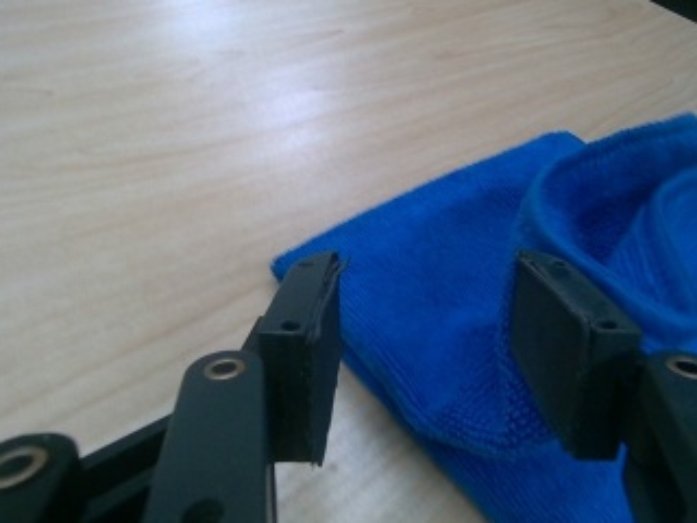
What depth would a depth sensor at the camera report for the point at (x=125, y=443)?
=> 6.8cm.
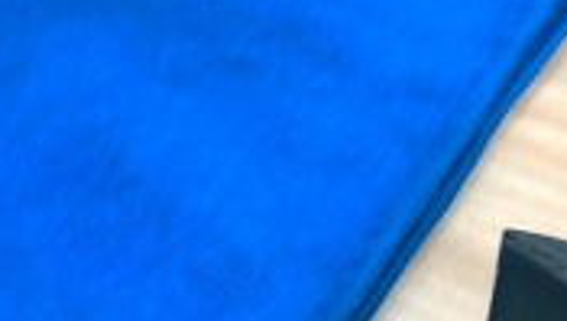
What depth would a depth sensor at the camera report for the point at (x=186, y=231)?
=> 14.6cm.
